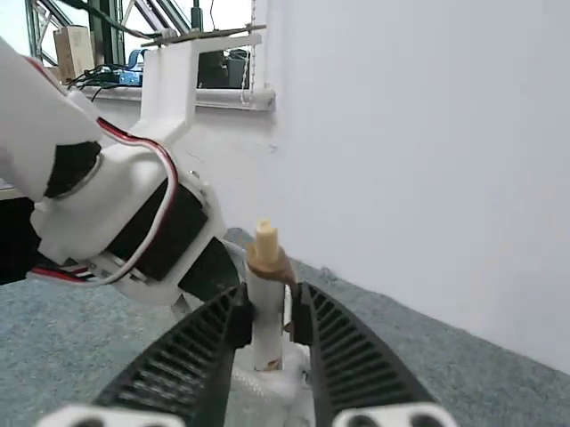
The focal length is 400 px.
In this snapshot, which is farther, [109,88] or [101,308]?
[109,88]

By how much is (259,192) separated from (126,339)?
0.414m

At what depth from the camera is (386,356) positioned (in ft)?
0.303

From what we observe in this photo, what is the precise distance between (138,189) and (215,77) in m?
0.692

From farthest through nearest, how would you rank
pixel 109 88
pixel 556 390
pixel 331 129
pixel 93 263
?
pixel 109 88, pixel 331 129, pixel 556 390, pixel 93 263

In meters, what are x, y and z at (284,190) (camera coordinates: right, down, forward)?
(-0.016, -0.042, 0.720)

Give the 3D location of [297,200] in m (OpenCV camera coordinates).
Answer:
(0.008, -0.023, 0.699)

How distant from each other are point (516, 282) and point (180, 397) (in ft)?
1.537

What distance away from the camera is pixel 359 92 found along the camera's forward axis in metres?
0.574

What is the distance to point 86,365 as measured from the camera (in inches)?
14.64

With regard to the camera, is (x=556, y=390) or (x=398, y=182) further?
(x=398, y=182)

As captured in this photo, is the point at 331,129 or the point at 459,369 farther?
the point at 331,129

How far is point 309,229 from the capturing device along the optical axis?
2.245 feet

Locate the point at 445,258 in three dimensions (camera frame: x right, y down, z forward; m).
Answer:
(0.195, 0.057, 0.516)

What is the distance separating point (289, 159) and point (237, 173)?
0.510 ft

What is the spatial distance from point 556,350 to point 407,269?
19.0cm

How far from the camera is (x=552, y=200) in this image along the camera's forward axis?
41.9 cm

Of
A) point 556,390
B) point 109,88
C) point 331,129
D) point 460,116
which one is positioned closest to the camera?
point 556,390

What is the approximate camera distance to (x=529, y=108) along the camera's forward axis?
42.4 cm

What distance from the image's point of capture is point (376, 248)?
591 millimetres

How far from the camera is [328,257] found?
0.659 meters

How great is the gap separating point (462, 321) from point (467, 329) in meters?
0.011

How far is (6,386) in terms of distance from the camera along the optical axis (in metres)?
0.343
